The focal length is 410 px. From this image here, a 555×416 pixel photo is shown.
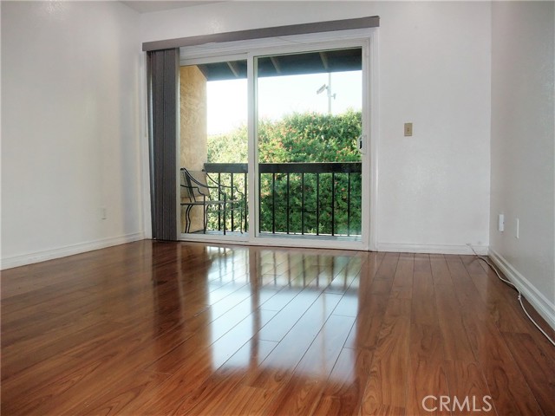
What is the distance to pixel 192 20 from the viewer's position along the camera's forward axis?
418 centimetres

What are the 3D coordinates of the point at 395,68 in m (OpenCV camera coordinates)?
(1.02, -1.22, 3.60)

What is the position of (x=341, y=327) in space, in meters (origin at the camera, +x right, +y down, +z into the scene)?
(0.28, 0.52, 1.80)

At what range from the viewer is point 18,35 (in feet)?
10.0

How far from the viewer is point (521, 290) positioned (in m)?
2.28

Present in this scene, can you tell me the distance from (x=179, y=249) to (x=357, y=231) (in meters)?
1.67

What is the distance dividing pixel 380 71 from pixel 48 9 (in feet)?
9.11

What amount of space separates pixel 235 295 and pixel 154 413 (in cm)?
116

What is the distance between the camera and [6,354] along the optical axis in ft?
5.03

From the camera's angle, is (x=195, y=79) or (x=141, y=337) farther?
(x=195, y=79)

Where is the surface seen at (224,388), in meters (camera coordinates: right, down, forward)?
(-0.16, 0.56, 1.27)

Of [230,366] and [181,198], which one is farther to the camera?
[181,198]

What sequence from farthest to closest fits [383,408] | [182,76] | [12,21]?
[182,76]
[12,21]
[383,408]

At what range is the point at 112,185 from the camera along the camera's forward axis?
4031 millimetres

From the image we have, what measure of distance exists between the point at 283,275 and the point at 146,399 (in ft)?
5.42

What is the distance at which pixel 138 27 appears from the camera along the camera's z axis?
14.3 feet

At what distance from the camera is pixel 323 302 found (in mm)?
2176

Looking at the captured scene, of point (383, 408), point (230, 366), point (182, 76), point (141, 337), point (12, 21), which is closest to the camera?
point (383, 408)

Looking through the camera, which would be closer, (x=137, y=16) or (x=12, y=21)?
(x=12, y=21)

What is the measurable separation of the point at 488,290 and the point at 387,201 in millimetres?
1427

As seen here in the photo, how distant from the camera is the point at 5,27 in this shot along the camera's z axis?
9.71 ft

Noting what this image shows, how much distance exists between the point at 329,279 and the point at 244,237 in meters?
1.67

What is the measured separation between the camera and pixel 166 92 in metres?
4.25
